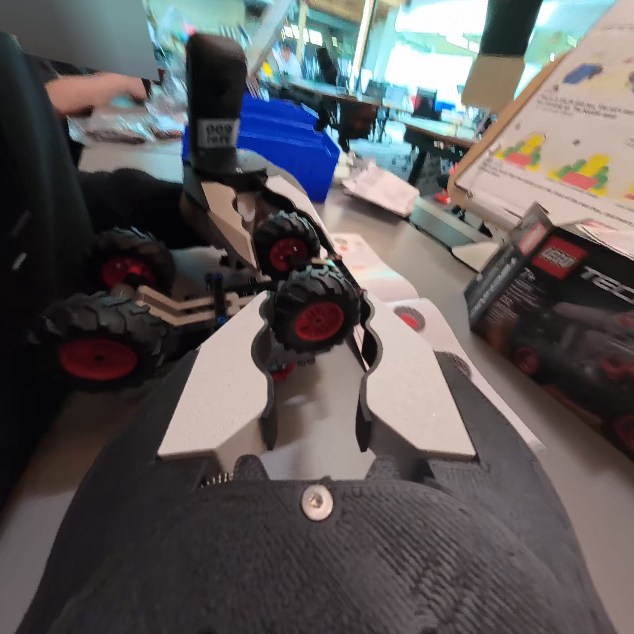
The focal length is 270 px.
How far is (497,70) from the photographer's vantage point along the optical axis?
4.765 ft

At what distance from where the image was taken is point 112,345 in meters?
0.140

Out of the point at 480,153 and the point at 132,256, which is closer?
the point at 132,256

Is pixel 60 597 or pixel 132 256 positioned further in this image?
pixel 132 256

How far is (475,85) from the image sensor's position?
1.575 meters

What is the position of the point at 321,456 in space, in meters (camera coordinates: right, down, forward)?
(0.003, 0.102, 0.195)

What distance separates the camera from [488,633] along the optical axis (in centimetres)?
3.7

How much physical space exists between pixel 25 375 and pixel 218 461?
18.4 centimetres

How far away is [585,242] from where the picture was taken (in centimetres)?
23.1

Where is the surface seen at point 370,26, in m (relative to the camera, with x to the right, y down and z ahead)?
(0.857, -4.669, 4.277)

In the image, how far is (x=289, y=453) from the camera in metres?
0.192

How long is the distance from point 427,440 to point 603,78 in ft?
1.778

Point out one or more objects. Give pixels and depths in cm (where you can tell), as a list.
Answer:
- box (555,308): 25.8 cm
- toy truck (240,301)

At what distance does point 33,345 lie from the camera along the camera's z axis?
0.425ft

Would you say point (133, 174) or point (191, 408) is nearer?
point (191, 408)

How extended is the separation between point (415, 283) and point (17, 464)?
426mm

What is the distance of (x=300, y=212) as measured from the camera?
232mm

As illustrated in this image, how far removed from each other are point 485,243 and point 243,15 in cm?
594.4
